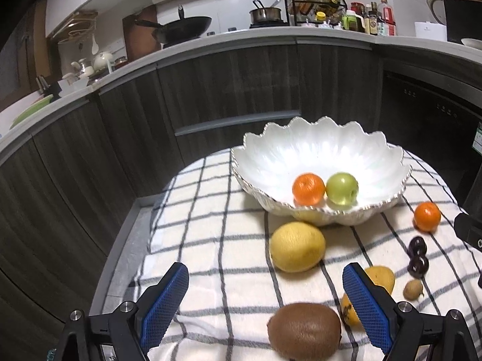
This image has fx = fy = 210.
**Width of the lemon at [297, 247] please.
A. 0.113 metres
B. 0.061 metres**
B.

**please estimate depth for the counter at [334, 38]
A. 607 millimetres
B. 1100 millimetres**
A.

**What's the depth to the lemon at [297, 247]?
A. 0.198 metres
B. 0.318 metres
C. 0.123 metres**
A.

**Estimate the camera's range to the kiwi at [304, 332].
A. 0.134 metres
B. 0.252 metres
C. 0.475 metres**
A.

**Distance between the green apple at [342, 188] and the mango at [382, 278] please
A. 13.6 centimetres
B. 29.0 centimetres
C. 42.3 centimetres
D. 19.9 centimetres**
A.

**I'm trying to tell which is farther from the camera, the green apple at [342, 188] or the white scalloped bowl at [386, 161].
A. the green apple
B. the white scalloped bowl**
B.

